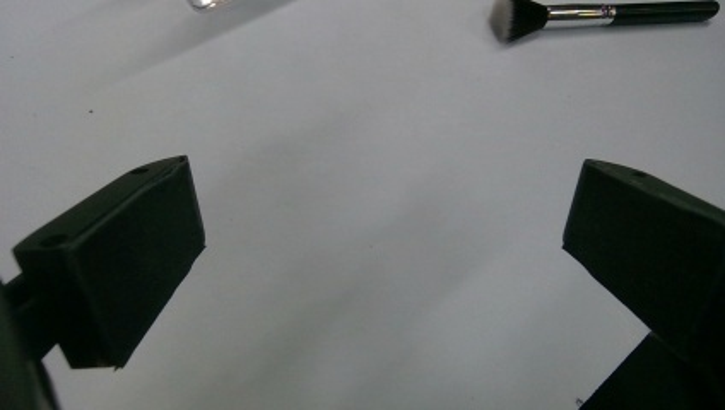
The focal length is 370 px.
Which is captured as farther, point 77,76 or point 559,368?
point 77,76

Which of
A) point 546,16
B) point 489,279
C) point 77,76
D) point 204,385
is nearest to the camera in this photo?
point 204,385

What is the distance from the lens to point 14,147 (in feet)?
0.617

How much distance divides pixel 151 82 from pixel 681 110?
0.304m

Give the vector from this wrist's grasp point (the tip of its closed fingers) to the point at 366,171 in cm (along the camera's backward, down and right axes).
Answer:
(-8.2, -1.2, -0.3)

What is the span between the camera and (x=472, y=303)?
0.531ft

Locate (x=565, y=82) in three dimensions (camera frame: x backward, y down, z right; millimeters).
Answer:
(-220, -73, 121)

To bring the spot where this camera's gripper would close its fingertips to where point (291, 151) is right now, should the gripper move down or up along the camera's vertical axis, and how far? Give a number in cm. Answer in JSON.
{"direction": "up", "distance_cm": 2.4}

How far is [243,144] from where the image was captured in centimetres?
19.4

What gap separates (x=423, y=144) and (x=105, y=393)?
178mm

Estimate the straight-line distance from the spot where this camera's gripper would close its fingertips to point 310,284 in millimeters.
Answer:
74

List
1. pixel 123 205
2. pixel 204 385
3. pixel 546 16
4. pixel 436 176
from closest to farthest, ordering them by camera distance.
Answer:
pixel 123 205, pixel 204 385, pixel 436 176, pixel 546 16

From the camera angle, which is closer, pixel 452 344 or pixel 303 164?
pixel 452 344

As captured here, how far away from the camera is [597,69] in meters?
0.225

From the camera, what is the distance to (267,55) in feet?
0.730

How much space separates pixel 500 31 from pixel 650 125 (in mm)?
104

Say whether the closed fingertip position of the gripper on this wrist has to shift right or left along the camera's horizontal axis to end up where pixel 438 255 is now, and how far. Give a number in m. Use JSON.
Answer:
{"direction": "right", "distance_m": 0.030}

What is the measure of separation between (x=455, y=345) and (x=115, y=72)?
9.22 inches

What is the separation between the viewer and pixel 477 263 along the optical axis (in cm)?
17.0

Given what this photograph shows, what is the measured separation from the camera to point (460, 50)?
0.753 feet

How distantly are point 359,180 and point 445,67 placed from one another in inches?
3.71

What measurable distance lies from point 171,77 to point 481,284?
201 mm

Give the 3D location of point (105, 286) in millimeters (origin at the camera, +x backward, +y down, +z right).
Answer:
(-61, 13, -43)

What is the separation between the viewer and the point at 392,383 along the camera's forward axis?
0.147 meters

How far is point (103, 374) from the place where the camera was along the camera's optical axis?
145mm

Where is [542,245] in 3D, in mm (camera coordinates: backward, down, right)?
(-175, 19, 85)

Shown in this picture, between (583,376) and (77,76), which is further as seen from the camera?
(77,76)
